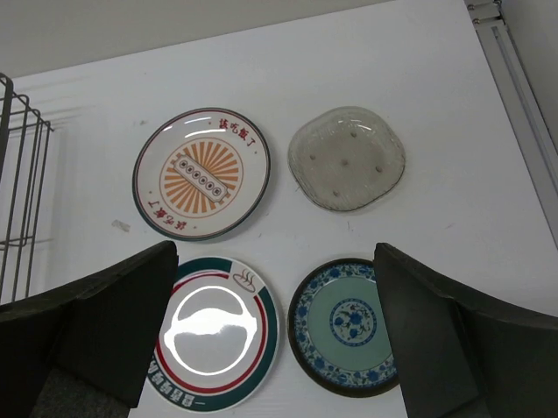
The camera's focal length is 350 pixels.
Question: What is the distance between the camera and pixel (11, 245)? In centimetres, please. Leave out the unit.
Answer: 50.9

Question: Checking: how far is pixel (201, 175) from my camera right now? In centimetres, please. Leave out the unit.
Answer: 49.7

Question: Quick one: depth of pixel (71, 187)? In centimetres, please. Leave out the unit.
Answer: 52.8

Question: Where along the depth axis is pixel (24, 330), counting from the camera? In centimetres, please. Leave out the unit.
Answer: 6.6

